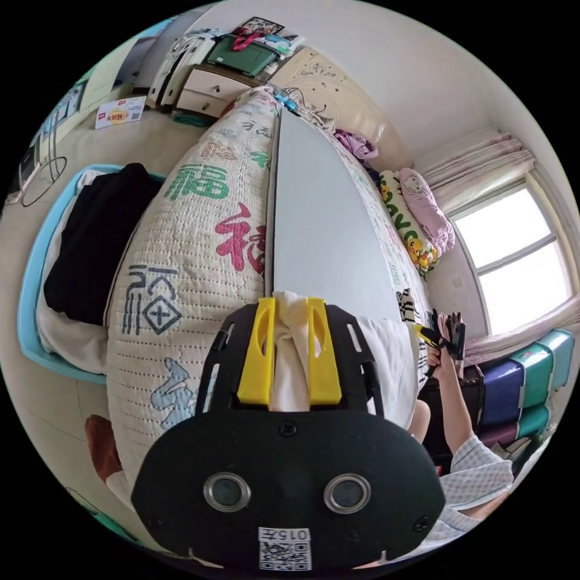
Question: Are the camera and point (162, 396) separated by more than 4.4 centimeters?
Answer: Yep.

Question: If I'm looking through this camera, how far away is point (197, 190)? A rough figure will do.
Answer: 18 centimeters.

Question: Quick check: how far is point (157, 332) from point (197, 190)? A rough figure will do.
Answer: 18 centimeters.

Question: Compared with point (307, 205), is point (216, 251) closer to the camera?
Answer: Yep.

